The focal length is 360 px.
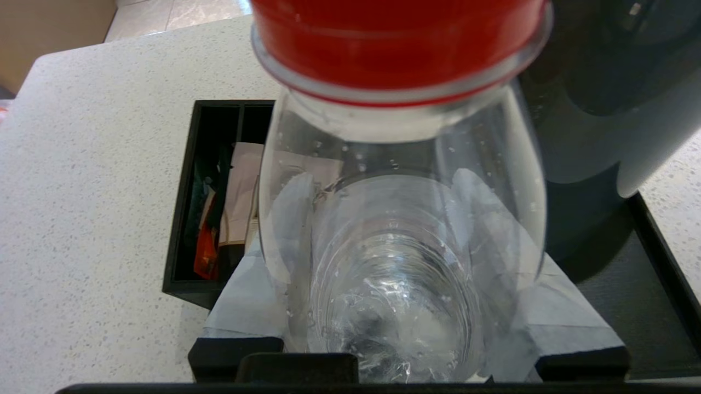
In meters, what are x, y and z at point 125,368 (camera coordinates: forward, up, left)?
(0.305, -0.147, 0.197)

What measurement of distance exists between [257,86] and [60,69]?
36.2 cm

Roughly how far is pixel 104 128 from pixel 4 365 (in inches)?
11.32

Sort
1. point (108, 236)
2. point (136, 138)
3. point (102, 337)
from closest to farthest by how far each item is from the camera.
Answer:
point (102, 337) → point (108, 236) → point (136, 138)

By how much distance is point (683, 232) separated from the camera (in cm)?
29.1

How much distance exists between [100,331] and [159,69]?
370mm

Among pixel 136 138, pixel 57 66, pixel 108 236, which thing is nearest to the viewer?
pixel 108 236

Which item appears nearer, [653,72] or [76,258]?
[653,72]

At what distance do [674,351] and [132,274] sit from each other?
1.505 feet

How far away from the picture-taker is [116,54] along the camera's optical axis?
0.557 m

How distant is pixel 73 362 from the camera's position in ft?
1.039

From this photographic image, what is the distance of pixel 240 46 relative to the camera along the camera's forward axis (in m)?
0.512

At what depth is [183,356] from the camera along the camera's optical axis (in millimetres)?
302

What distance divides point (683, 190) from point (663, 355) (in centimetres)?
15.0

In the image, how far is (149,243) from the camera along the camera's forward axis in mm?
366

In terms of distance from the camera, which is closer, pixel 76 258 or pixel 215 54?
pixel 76 258

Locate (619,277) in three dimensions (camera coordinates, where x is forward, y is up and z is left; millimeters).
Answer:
(271, -60, -206)

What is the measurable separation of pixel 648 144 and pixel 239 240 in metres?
0.235

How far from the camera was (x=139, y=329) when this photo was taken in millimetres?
322

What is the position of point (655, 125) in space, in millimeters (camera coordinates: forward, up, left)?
(161, 34, -139)

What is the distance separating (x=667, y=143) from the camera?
7.11 inches

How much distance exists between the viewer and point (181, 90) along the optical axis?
485mm

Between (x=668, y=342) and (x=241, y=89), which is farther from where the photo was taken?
(x=241, y=89)
